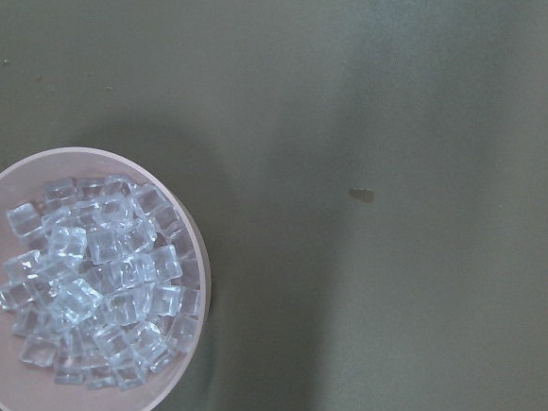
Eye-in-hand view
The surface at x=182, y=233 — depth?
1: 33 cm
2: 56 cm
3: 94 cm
1
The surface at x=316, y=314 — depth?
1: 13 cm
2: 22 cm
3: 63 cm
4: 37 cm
4
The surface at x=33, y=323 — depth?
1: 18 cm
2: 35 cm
2
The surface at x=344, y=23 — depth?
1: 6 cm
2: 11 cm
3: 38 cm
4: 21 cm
3
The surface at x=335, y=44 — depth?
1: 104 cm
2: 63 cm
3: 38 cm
3
